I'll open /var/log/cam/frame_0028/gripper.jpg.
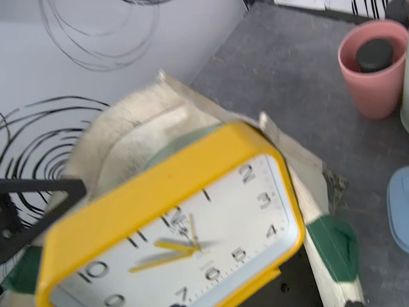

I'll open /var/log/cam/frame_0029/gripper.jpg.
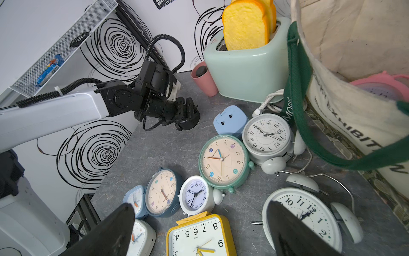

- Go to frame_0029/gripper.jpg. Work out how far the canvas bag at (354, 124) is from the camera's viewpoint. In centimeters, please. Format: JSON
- {"value_cm": 14.9}
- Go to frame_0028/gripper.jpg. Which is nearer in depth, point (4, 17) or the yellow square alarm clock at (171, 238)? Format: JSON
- {"value": "yellow square alarm clock at (171, 238)"}
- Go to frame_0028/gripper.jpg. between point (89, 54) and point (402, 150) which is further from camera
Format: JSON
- {"value": "point (89, 54)"}
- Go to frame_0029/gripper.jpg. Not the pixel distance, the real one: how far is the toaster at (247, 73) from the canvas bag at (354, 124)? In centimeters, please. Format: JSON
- {"value_cm": 24.0}
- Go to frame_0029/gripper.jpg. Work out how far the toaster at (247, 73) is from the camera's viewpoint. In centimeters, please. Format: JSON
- {"value_cm": 35.2}
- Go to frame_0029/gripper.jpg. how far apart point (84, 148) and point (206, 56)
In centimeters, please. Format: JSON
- {"value_cm": 65.0}
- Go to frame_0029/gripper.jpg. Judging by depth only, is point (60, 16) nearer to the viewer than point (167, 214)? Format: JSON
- {"value": false}
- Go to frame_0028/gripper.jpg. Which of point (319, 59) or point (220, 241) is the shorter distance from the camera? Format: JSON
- {"value": "point (220, 241)"}
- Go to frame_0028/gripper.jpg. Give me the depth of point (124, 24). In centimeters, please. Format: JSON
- {"value_cm": 58.2}
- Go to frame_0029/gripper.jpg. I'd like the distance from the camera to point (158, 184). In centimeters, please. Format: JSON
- {"value_cm": 43.9}
